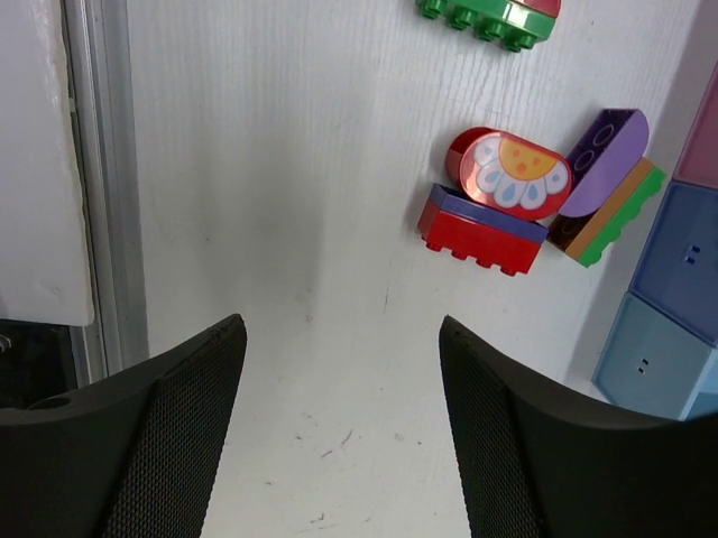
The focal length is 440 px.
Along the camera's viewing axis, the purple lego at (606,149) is 0.229 metres out.
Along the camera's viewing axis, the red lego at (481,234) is 0.244 metres out.
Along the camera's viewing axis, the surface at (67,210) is 0.257 metres out.
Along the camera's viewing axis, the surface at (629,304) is 0.290 metres out.
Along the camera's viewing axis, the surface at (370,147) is 0.255 metres out.
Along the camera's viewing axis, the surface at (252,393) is 0.314 metres out.
